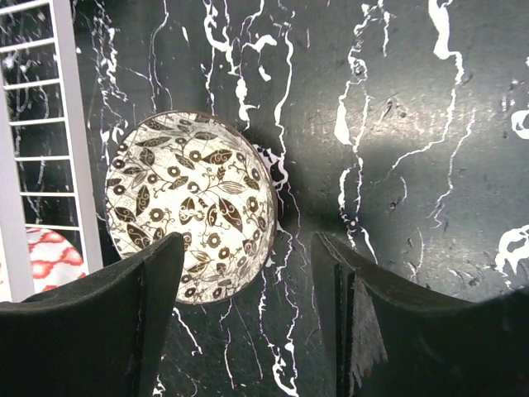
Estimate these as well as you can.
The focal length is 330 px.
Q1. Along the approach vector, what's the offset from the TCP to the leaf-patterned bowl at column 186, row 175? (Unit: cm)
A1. Approx. 8.3 cm.

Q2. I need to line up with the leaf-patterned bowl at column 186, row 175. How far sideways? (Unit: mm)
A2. Left: 48 mm.

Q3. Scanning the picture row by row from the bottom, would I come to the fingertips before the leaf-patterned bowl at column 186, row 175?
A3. Yes.

